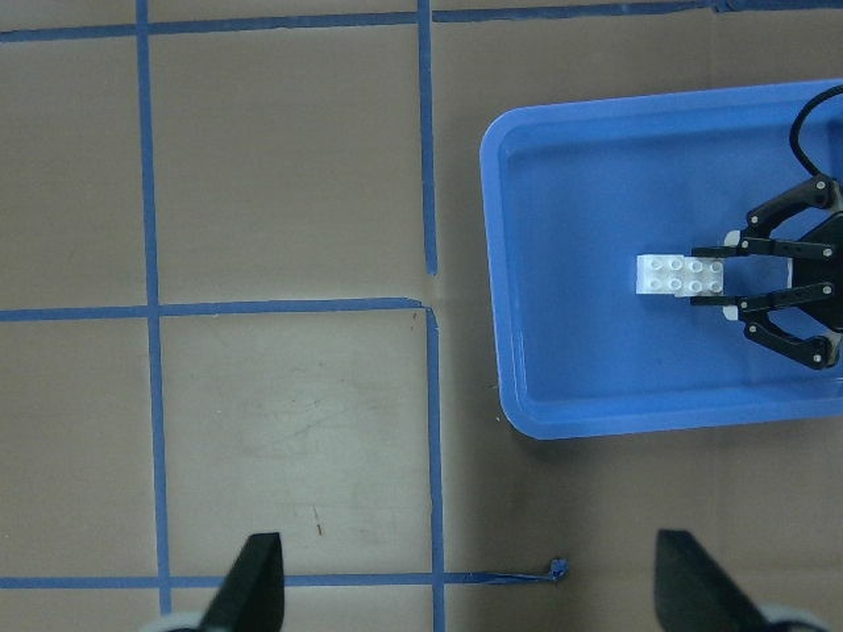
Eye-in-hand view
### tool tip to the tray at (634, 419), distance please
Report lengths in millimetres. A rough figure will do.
365

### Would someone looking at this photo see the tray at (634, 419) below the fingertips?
no

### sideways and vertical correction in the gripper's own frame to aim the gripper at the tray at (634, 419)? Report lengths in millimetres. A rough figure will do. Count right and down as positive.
156, 59

